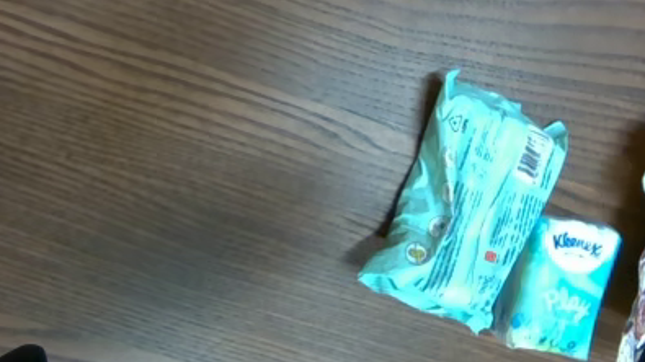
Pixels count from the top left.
### Depth of pixel x=44, y=271 from the viewer (millimetres)?
285 millimeters

### Range to pixel x=231, y=326 (millimetres)?
298 millimeters

### Estimate the true distance between pixel x=5, y=214 and pixel x=382, y=33. Use millimetres.
223 millimeters

